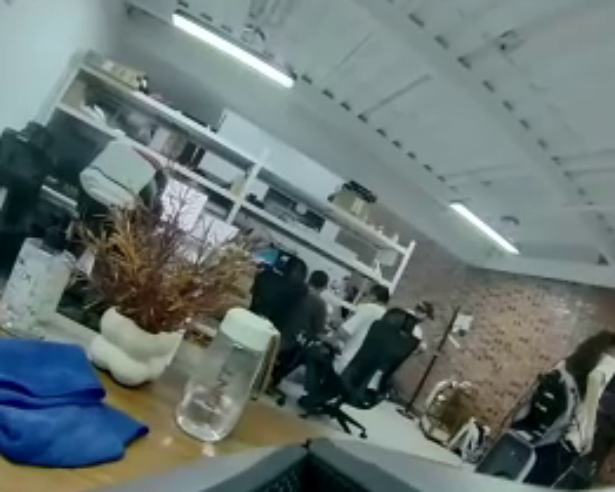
Between the spot at <427, 375> and the spot at <95, 97>, the one that comes first in depth is the spot at <95, 97>.
The picture puts the spot at <76, 342> at a depth of 0.45 metres.
Along the optical axis, the spot at <587, 304> lies beyond the spot at <420, 57> by 1.31 metres.
The distance separating the spot at <382, 417> and the spot at <427, 375> is roughly 1.43 metres.
The scene depth at the spot at <382, 417> is 3.71 metres.
